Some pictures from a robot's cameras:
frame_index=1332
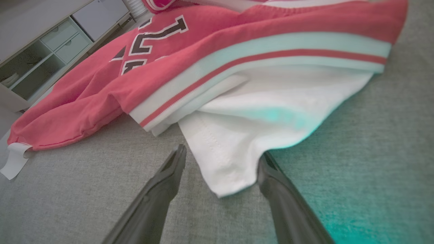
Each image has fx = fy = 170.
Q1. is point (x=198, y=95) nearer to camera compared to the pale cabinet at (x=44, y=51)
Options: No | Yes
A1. Yes

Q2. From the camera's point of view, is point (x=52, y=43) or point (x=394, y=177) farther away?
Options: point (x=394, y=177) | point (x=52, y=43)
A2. point (x=52, y=43)

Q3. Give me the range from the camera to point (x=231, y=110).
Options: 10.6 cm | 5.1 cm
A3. 10.6 cm

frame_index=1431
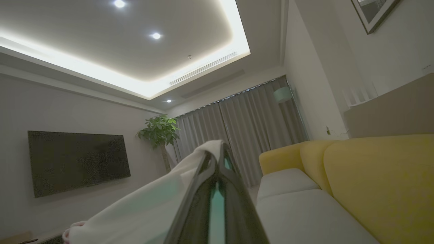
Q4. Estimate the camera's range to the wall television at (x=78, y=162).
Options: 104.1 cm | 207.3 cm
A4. 207.3 cm

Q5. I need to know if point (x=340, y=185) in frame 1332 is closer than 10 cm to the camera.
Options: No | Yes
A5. Yes

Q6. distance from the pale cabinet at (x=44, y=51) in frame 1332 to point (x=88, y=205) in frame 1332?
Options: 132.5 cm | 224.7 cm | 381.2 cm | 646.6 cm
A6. 224.7 cm

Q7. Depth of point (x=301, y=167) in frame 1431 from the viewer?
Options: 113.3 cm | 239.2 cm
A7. 239.2 cm

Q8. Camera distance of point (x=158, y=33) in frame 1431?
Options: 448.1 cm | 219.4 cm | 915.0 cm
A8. 219.4 cm

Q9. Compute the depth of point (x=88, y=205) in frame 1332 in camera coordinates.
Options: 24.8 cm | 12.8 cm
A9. 12.8 cm

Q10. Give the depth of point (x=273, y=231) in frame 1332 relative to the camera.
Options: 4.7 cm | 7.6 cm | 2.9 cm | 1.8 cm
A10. 7.6 cm

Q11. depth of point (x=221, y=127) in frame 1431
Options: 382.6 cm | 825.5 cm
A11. 382.6 cm

